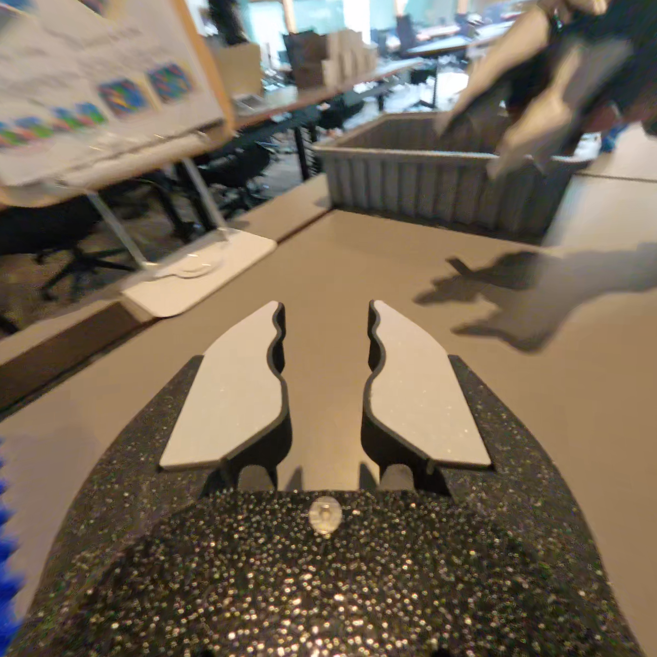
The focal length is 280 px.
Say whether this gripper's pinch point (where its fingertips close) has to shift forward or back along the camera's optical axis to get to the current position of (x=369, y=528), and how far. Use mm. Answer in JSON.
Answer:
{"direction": "back", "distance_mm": 96}

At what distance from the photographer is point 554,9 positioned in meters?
0.20

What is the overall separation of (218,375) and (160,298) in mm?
403

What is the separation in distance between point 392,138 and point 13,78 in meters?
0.63

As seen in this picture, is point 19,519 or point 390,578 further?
point 19,519

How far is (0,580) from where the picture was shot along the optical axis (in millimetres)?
188

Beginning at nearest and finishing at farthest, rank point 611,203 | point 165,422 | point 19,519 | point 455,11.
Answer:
point 165,422 → point 19,519 → point 611,203 → point 455,11

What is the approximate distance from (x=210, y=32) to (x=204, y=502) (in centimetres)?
325.1

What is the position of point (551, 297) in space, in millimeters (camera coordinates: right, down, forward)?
(253, -35, 314)

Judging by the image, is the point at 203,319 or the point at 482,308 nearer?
the point at 482,308

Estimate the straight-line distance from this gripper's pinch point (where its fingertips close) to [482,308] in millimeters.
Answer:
250

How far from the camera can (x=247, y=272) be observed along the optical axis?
439 millimetres

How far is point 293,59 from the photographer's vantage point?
229.7 cm

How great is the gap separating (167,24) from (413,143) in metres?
0.49

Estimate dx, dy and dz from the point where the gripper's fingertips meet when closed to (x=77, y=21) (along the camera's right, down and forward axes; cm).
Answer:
(-28.7, -34.1, 17.4)

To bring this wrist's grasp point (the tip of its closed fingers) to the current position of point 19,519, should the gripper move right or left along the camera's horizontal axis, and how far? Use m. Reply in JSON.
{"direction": "left", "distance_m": 0.254}

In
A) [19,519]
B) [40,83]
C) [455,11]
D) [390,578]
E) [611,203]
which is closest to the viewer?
[390,578]

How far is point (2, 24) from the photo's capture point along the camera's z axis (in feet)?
0.95

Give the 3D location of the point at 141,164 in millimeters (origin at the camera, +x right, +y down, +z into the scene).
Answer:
(-260, -229, 384)

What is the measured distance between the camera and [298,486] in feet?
0.71

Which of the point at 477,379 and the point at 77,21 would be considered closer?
the point at 477,379

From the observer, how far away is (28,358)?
36.7 cm

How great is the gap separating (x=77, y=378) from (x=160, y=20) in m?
0.46

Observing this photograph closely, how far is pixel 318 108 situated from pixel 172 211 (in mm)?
1221

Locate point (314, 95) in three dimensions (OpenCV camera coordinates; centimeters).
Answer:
(-9.0, -152.0, 179.7)

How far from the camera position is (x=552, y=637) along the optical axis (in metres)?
0.04

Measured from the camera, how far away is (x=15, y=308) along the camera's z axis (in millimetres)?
1951
